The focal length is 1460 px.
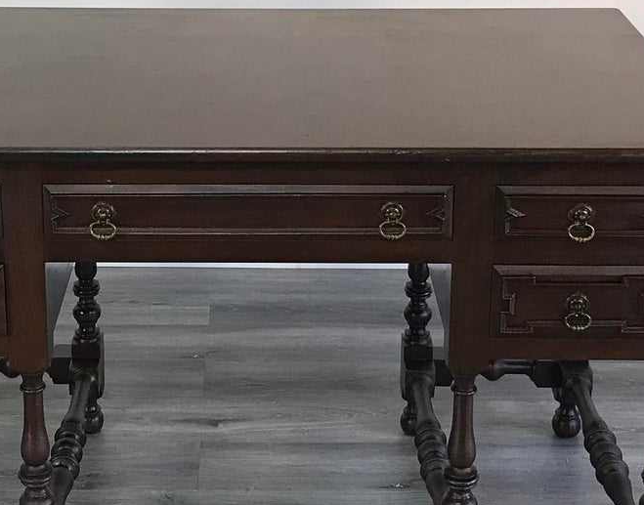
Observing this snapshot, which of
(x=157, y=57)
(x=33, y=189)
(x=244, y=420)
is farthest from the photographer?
(x=244, y=420)

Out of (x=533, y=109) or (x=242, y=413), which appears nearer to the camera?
(x=533, y=109)

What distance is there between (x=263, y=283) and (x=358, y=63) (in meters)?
1.36

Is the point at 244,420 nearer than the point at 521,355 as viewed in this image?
No

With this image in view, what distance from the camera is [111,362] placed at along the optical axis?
134 inches

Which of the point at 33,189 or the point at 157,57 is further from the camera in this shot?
the point at 157,57

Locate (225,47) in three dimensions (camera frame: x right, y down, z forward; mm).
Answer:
(-179, -380, 2676)

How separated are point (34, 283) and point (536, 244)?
2.56 feet

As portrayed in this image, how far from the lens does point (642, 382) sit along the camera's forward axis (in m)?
3.40

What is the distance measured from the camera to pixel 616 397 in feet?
10.9

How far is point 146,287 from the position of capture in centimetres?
383

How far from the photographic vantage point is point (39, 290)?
2.26 meters

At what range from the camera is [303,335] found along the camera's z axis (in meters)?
3.57

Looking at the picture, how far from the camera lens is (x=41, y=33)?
274cm

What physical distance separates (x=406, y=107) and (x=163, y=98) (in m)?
0.40

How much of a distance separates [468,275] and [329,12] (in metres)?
0.87

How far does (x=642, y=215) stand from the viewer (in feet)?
7.37

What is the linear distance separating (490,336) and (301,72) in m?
0.58

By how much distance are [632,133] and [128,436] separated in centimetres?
136

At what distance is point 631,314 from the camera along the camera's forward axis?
7.57ft

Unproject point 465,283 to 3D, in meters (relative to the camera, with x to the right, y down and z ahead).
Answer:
(0.22, 0.05, 2.29)

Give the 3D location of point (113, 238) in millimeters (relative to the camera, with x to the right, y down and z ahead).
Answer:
(-322, -21, 2237)

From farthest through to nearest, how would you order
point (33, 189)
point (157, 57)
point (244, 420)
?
point (244, 420), point (157, 57), point (33, 189)
